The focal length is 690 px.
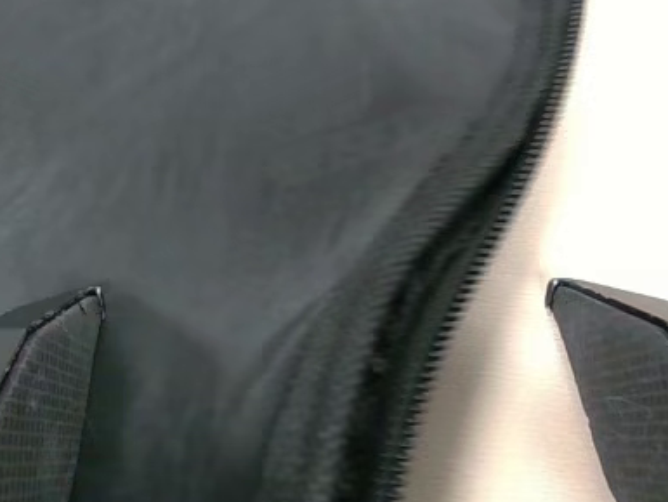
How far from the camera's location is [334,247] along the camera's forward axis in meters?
0.10

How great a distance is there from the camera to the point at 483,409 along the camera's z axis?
100mm

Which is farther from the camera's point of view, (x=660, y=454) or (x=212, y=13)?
(x=212, y=13)

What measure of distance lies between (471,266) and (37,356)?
60 mm

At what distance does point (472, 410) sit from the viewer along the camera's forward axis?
3.94 inches

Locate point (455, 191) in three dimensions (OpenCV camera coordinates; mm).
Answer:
(17, -8, 100)

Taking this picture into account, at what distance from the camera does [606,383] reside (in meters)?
0.09

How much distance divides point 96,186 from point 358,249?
47 millimetres

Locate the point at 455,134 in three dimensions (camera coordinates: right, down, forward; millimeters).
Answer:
(18, -17, 106)

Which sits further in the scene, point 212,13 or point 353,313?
point 212,13

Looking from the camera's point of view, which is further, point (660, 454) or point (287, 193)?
point (287, 193)

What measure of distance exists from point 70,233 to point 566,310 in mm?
76

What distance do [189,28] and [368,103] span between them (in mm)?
38

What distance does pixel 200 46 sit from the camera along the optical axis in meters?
0.12

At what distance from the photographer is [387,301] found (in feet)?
0.29

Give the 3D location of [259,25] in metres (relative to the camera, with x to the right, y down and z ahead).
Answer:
(-0.013, -0.040, 0.121)

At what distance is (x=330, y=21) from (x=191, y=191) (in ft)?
0.13

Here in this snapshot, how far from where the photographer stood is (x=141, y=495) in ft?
0.30

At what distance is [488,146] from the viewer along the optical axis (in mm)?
105

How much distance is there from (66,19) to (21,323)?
0.252 feet

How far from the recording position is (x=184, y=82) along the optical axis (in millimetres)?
118
